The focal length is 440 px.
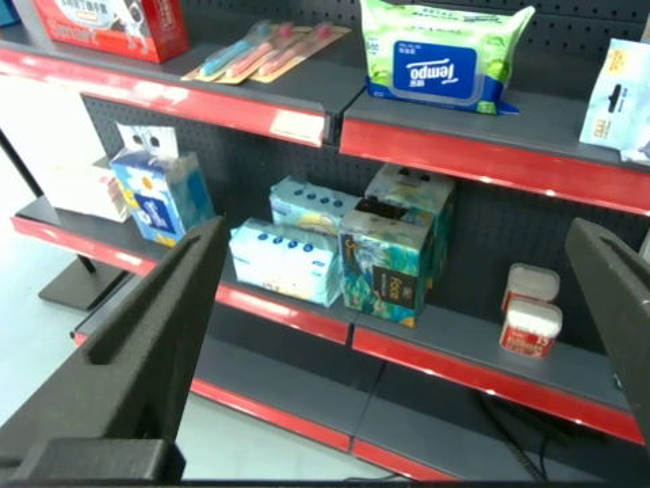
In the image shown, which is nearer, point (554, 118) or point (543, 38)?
point (554, 118)

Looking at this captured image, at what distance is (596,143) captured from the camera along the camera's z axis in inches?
17.50

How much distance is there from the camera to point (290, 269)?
776 mm

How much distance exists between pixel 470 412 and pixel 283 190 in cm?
65.9

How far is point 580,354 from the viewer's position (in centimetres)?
70.9

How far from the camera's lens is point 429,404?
1012 mm

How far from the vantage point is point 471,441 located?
949mm

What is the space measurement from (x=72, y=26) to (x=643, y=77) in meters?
0.751

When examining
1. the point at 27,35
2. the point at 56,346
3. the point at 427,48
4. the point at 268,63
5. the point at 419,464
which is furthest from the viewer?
the point at 56,346

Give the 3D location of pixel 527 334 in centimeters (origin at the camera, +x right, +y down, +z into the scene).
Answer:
(32.4, 14.4, 67.7)

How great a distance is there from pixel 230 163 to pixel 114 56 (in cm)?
37.7

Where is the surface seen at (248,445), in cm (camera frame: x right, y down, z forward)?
(-18.1, 48.6, 108.1)

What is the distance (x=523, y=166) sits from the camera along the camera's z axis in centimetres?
45.0

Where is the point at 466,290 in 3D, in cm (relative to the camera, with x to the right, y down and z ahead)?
(26.9, 8.9, 81.8)

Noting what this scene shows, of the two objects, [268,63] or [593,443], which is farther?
[593,443]

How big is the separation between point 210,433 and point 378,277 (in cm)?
67.8

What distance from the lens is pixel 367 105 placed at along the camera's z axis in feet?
1.743

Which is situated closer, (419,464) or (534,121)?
(534,121)

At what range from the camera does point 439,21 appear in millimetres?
472

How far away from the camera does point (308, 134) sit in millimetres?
541

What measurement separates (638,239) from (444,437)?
1.874 ft

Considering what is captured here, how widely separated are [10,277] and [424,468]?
4.589 feet

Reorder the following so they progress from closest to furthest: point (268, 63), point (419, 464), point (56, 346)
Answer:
point (268, 63) < point (419, 464) < point (56, 346)
